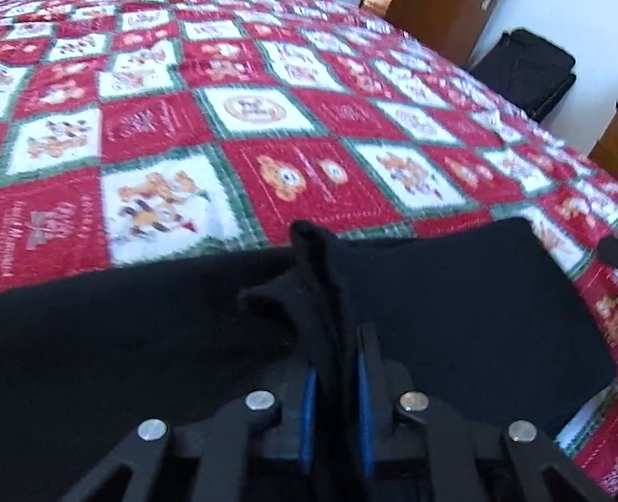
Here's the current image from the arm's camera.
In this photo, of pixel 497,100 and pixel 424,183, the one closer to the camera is pixel 424,183.
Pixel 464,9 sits 74 in from the camera.
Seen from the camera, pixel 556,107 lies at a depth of 64 in.
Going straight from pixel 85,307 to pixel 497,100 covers 31 in.
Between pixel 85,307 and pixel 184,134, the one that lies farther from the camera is pixel 184,134.
